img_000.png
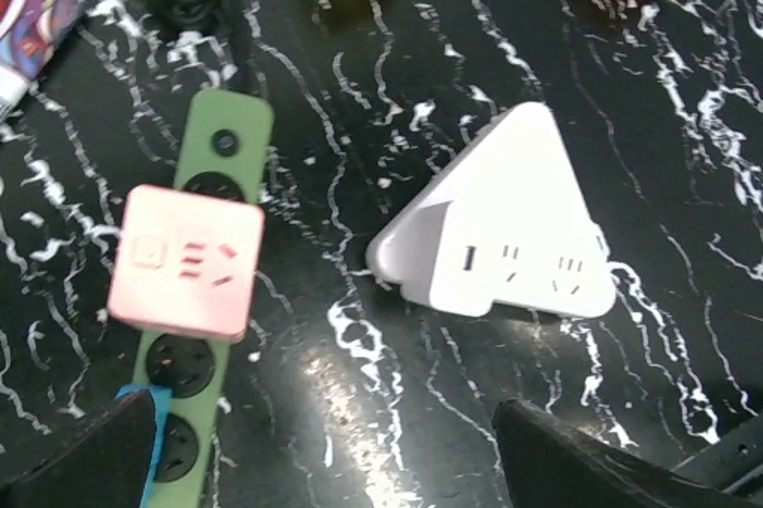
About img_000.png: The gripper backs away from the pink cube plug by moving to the right.
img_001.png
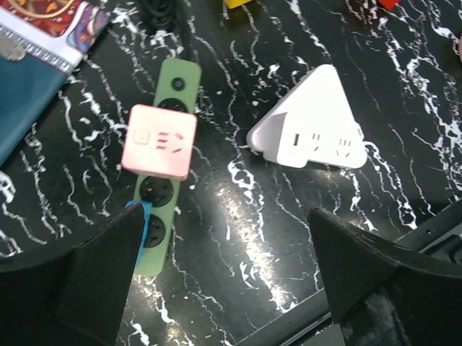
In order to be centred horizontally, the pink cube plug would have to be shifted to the right.
